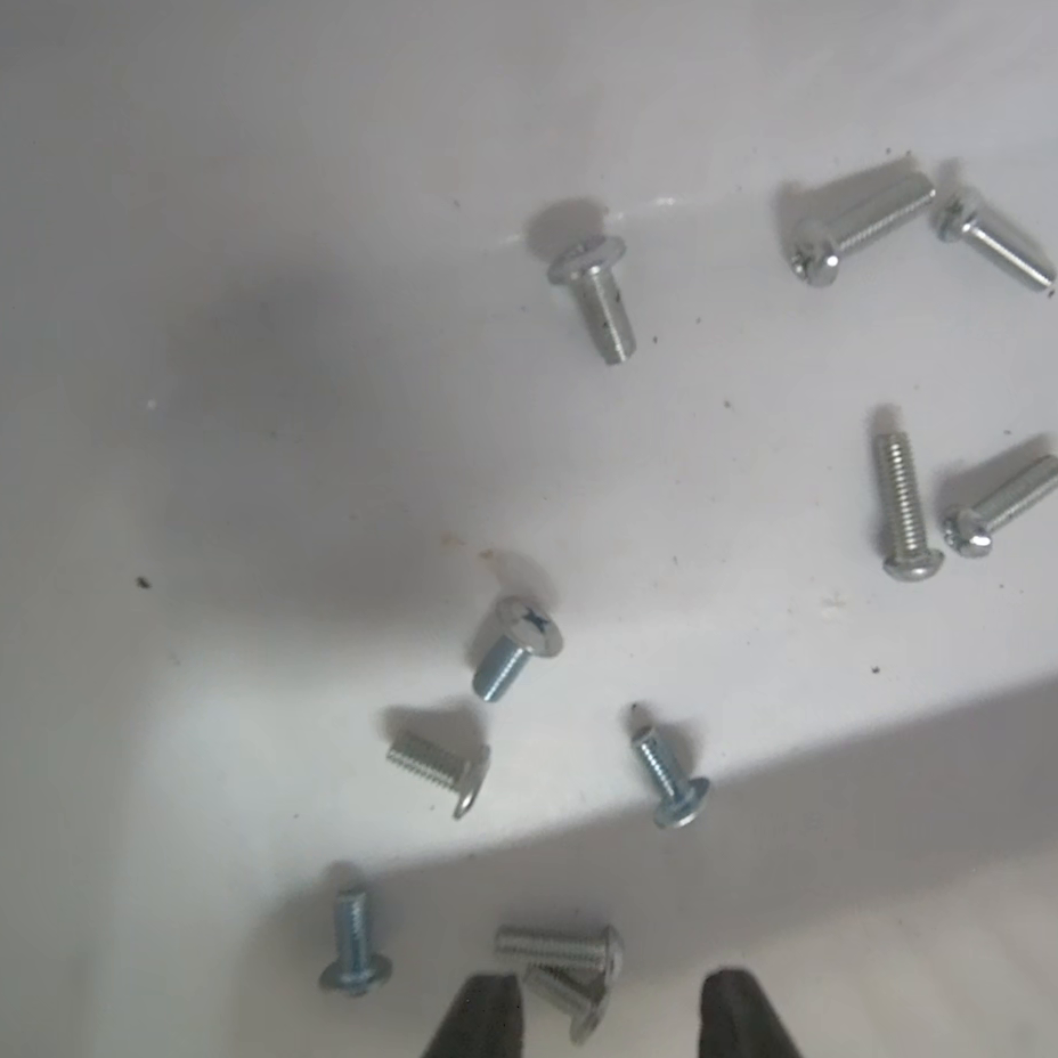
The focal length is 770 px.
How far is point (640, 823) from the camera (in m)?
0.131
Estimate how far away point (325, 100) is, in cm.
9.4
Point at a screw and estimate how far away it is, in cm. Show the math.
Location: (818, 239)
Endpoints: (794, 270), (917, 172)
Span in the image = sqrt((917 - 794)^2 + (270 - 172)^2) = 157 px
Real span ≈ 2.1 cm
Depth = focal length * real span / span in the image = 770 * 2.1 / 157 = 10.3 cm
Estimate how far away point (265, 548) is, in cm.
10.8
